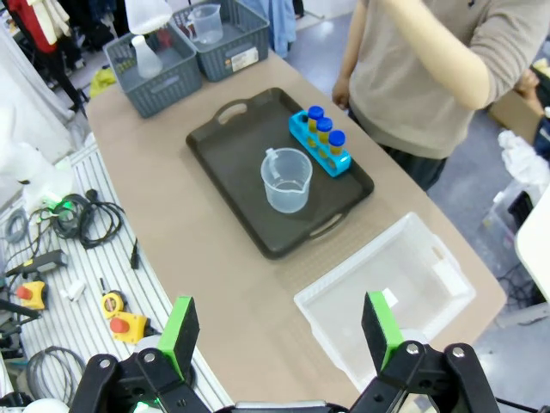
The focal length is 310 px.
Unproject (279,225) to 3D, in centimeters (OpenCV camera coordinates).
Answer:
(0.9, 2.8, 65.6)

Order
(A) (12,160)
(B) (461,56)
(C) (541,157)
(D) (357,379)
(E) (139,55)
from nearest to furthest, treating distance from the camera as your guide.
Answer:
(B) (461,56) < (D) (357,379) < (A) (12,160) < (E) (139,55) < (C) (541,157)

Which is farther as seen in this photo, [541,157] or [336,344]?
[541,157]

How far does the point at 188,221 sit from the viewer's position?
0.677 m

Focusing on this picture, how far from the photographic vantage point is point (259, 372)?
540 mm

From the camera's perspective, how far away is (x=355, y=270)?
611 mm

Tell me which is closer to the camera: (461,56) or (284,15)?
(461,56)

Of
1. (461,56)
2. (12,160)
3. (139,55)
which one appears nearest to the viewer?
(461,56)

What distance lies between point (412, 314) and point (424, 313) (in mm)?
27

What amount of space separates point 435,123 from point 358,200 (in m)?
0.269

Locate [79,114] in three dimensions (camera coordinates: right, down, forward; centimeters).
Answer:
(-157.3, -78.1, 207.4)

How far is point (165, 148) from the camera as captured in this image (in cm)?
76.5

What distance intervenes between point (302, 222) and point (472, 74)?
0.440 meters

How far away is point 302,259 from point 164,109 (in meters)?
0.572

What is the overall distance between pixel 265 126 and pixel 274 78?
7.34 inches

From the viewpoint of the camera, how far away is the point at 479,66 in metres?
0.392

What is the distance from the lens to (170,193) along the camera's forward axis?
0.711 m

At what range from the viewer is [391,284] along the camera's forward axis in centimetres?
59.1

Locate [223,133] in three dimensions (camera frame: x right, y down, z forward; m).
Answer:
(-0.130, -0.198, 0.764)

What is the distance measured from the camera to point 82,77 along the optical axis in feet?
7.480

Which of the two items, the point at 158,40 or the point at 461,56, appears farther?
the point at 158,40

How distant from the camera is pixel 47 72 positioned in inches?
89.87

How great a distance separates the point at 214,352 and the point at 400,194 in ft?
1.717
